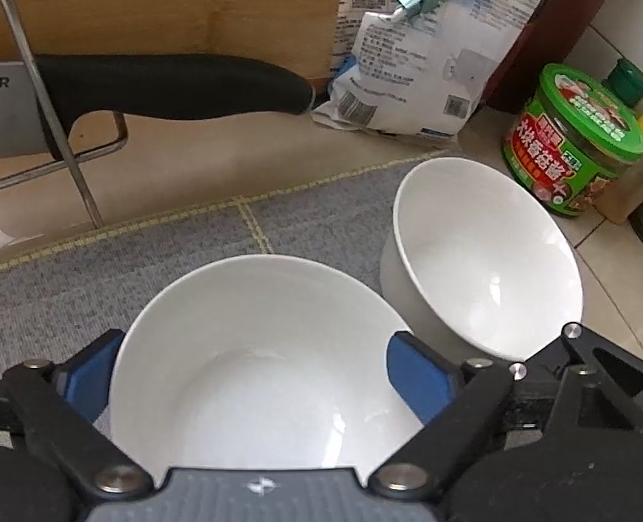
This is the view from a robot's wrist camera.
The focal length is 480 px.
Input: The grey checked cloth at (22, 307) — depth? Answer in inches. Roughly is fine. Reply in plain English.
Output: Measured from the camera, the grey checked cloth at (22, 307) is 7 in away.
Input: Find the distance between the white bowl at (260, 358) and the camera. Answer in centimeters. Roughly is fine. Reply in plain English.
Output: Along the camera's viewing axis, the white bowl at (260, 358) is 17 cm out.
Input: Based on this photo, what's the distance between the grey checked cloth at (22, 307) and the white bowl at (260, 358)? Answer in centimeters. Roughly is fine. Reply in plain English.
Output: The vector from the grey checked cloth at (22, 307) to the white bowl at (260, 358) has a length of 11 cm.
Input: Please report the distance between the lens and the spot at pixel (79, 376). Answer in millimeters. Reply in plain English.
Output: Relative to the camera, the spot at pixel (79, 376) sits at a depth of 103 mm.
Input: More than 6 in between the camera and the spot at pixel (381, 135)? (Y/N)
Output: Y
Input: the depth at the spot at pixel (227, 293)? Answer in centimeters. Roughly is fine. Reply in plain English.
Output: The spot at pixel (227, 293) has a depth from the camera of 16 cm.
